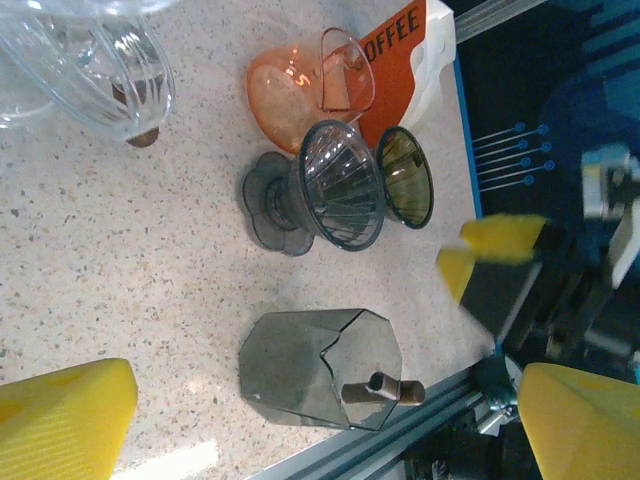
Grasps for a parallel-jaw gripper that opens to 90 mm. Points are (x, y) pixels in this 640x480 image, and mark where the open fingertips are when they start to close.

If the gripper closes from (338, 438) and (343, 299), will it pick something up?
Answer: Yes

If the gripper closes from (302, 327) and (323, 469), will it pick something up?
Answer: No

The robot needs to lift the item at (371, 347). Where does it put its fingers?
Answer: [[351, 437], [356, 301]]

